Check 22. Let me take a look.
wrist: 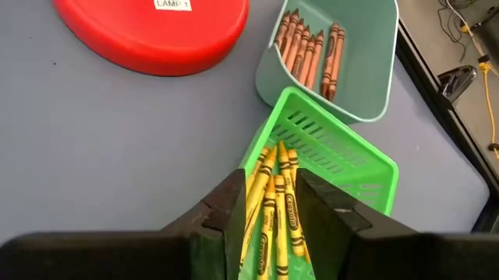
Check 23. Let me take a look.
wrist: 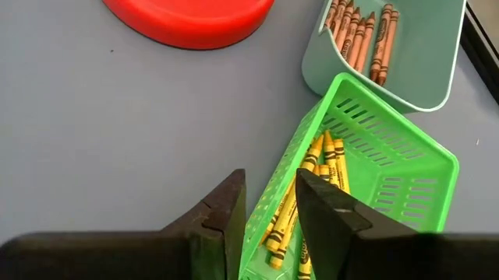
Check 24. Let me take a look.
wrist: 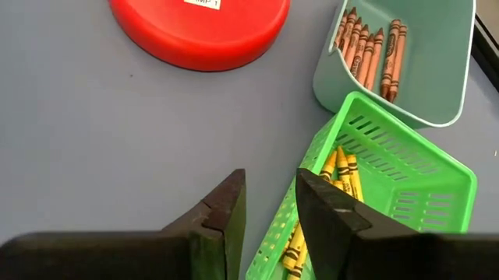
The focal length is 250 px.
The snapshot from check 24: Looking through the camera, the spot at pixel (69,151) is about 0.16 m away.
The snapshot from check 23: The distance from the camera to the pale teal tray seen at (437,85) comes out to 0.19 m.
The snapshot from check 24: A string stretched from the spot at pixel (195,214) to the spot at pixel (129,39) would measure 0.18 m.
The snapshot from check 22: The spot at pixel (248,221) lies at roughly 0.18 m from the camera.
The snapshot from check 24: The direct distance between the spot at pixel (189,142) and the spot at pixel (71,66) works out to 0.10 m.
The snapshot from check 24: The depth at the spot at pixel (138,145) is 0.18 m.
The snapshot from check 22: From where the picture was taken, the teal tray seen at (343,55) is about 0.27 m away.
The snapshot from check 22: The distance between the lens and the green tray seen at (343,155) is 0.20 m.
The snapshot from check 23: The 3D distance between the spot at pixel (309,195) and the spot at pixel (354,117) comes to 0.11 m.
